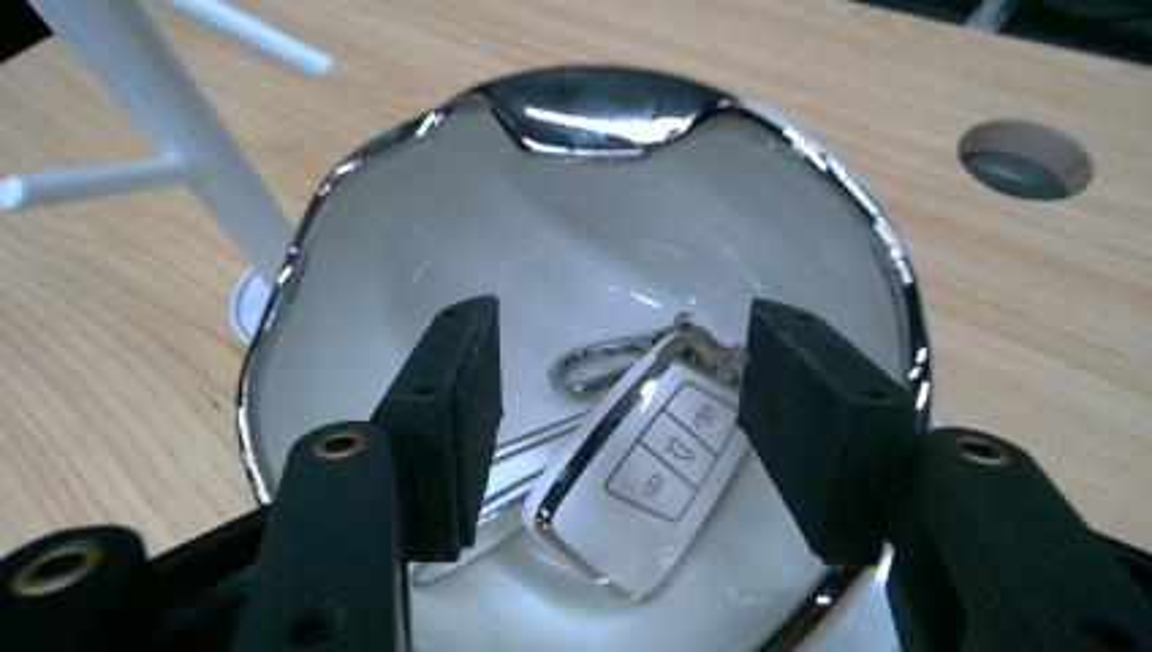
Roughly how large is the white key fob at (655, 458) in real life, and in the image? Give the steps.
Physical span ≈ 6.2 cm
Edges: (573, 565), (727, 365)
Span in pixels = √((727 − 573)² + (565 − 365)²) = 252 px
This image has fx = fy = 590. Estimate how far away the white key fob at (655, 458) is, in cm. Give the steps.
Distance = focal length × physical span / span in pixels = 590 × 6.2 / 252 = 14.5 cm
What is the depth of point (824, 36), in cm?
30.6
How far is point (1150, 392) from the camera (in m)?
0.188
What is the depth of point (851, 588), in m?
0.077
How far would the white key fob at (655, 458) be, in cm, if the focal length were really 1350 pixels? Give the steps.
Distance = focal length × physical span / span in pixels = 1350 × 6.2 / 252 = 33.2 cm
